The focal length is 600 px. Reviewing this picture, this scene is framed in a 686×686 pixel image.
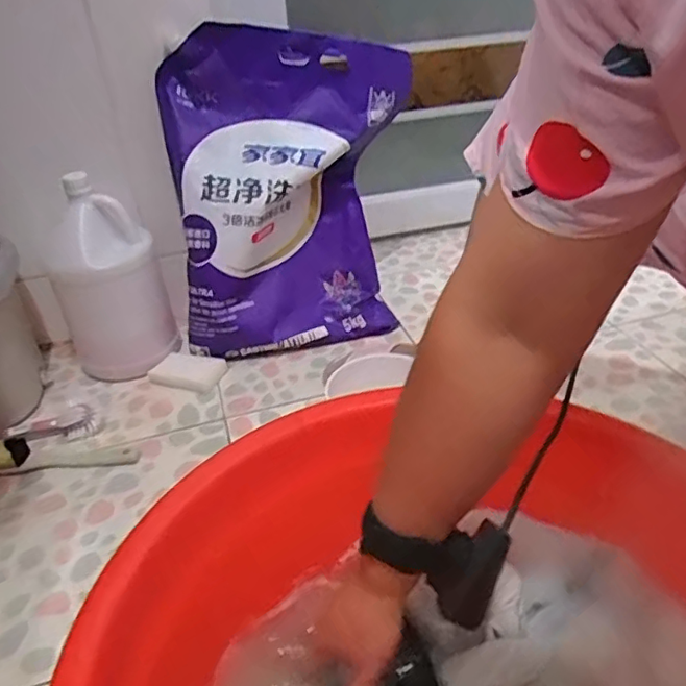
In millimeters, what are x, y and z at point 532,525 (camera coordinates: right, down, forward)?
(162, 157, 516)

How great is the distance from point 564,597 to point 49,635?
1.555 ft

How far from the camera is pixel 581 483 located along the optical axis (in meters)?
0.526

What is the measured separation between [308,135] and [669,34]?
73.2cm

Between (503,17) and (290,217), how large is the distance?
128.6 cm

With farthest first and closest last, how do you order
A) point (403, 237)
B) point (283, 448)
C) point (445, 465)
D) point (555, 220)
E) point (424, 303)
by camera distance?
point (403, 237) > point (424, 303) > point (283, 448) > point (445, 465) > point (555, 220)

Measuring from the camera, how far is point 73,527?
0.698m

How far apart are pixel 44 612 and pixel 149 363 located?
437 millimetres

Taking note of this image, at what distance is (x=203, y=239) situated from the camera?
2.918 feet

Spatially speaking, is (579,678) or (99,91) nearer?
(579,678)

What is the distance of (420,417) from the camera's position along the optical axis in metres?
0.373

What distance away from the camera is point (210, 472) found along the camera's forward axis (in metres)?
0.503

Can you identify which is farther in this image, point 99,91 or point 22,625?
point 99,91

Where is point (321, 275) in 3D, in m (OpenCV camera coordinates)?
(-0.035, -0.110, 0.988)

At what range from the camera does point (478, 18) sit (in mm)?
1779

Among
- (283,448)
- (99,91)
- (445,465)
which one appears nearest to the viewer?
(445,465)

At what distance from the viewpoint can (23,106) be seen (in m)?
0.801

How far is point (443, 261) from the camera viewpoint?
123.3cm

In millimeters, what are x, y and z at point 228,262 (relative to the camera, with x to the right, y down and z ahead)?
(-165, -117, 871)

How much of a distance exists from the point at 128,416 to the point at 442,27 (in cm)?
145.0

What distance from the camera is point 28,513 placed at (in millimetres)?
728

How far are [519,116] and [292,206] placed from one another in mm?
670

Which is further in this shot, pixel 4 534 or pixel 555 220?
pixel 4 534
